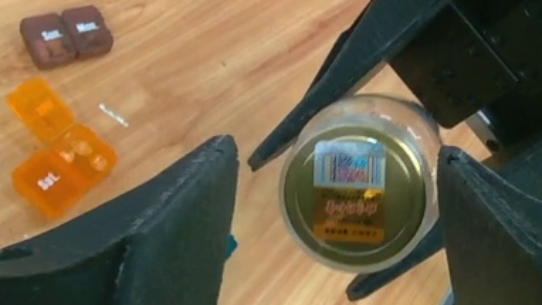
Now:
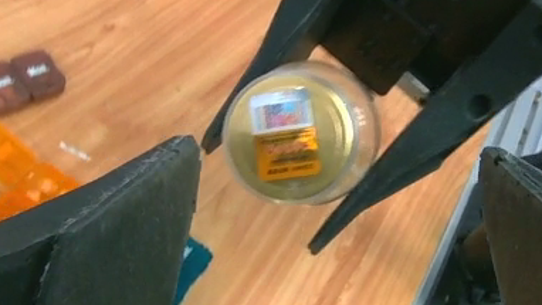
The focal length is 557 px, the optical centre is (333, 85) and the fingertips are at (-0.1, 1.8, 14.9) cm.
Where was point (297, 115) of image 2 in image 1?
[367, 173]
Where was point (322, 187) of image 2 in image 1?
[382, 257]
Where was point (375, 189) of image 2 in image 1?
[431, 246]
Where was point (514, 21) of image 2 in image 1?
out of view
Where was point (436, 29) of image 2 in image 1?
[527, 76]
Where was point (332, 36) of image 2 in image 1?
[405, 57]
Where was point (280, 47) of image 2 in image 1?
[351, 72]
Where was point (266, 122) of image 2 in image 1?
[331, 175]
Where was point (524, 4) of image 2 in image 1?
out of view
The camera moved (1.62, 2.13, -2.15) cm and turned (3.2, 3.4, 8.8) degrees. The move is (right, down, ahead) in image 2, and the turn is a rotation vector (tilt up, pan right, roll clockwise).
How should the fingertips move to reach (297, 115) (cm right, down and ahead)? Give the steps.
In image 1: (367, 173)
Lens distortion: small
Corrected for the turn = (367, 173) rotated by (-3.2, -3.4, -8.8) degrees = (350, 201)
Parallax in y = 201 - 115 = 86 px
Pixels from centre = 201 - 85 = 116 px
Depth = (focal length · move down - pixels from centre · move ahead) / parallax = (557 · 2.13 - 116 · (-2.15)) / 86 = (1186.41 - (-249.4)) / 86 = 1435.81 / 86 = 16.7 cm
Right of the camera = (x - centre x) · depth / focal length = (297 - 333) · 16.7 / 557 = -1.1 cm
Down from the camera = (y - centre y) · depth / focal length = (115 - 85) · 16.7 / 557 = 0.9 cm
Offset = (right, down, depth) - fingertips = (-1.1, 0.9, 16.7) - (-0.1, 1.8, 14.9) = (-1.0, -0.9, 1.8) cm
Is that point where the fingertips would close? no
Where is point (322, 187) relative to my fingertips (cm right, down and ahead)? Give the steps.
In image 1: (382, 257)
Lens distortion: small
Corrected for the turn = (382, 257) rotated by (-3.2, -3.4, -8.8) degrees = (378, 283)
Parallax in y = 283 - 187 = 96 px
Pixels from centre = 283 - 85 = 198 px
Depth = (focal length · move down - pixels from centre · move ahead) / parallax = (557 · 2.13 - 198 · (-2.15)) / 96 = (1186.41 - (-425.7)) / 96 = 1612.11 / 96 = 16.8 cm
Right of the camera = (x - centre x) · depth / focal length = (322 - 333) · 16.8 / 557 = -0.3 cm
Down from the camera = (y - centre y) · depth / focal length = (187 - 85) · 16.8 / 557 = 3.1 cm
Offset = (right, down, depth) - fingertips = (-0.3, 3.1, 16.8) - (-0.1, 1.8, 14.9) = (-0.2, 1.3, 1.9) cm
Is that point where the fingertips would close? no
